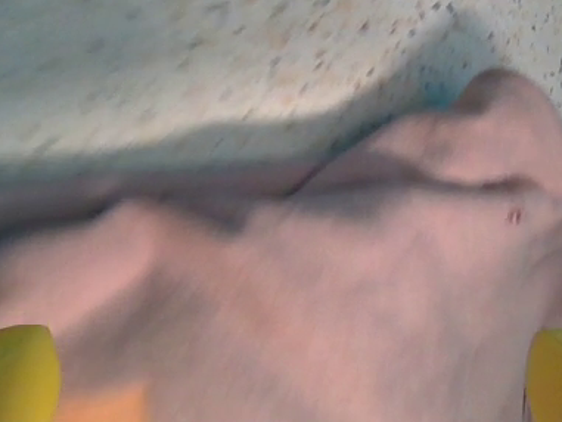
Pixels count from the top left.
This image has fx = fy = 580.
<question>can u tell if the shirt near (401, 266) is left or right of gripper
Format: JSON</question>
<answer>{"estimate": "right"}</answer>
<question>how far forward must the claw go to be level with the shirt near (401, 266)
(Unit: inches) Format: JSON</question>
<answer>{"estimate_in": 2.0}</answer>
